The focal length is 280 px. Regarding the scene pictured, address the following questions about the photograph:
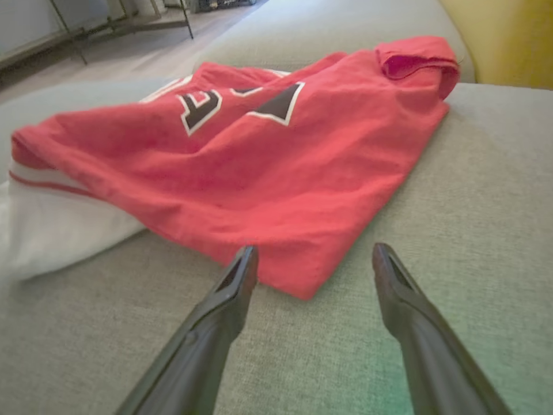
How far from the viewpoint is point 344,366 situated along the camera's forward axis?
0.114 meters

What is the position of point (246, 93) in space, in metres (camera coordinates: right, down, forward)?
(-0.018, -0.071, 0.188)

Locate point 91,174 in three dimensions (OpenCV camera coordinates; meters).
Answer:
(-0.089, -0.015, 0.148)

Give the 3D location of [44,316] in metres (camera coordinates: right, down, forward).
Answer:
(-0.127, 0.060, 0.161)

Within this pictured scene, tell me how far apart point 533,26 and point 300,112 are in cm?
43.6

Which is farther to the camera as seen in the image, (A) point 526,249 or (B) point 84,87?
(B) point 84,87

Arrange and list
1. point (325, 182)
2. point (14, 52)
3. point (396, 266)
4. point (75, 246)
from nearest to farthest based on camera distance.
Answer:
point (396, 266)
point (325, 182)
point (75, 246)
point (14, 52)

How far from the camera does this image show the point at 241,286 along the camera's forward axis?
88 mm

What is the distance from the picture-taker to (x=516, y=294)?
0.386 ft

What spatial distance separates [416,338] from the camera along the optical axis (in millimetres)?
66

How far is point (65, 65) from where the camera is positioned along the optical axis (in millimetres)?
2044

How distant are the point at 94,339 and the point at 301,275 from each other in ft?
0.358

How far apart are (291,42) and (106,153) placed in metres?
0.495

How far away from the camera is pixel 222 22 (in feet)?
8.046

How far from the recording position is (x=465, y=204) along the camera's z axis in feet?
0.523

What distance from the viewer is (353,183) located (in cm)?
16.3

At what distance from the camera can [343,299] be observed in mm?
133

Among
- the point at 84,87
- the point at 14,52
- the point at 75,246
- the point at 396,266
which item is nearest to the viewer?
the point at 396,266

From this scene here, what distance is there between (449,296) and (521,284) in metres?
0.037

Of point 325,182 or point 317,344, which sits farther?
point 325,182

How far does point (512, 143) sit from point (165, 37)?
2.594 metres

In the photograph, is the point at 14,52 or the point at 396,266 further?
the point at 14,52
